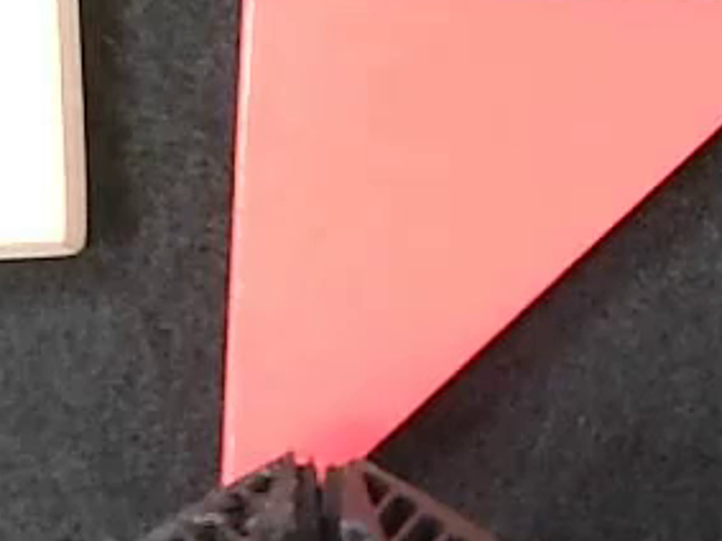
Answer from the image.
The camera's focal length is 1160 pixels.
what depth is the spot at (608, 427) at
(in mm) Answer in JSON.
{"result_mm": 148}
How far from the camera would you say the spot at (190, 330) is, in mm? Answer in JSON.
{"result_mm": 146}
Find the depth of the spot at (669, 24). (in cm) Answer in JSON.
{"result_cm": 14.5}
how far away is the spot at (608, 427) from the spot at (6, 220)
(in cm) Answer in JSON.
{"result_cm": 8.0}
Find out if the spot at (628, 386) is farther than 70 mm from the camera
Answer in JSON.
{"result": true}
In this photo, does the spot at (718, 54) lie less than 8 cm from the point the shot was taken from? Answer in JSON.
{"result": false}
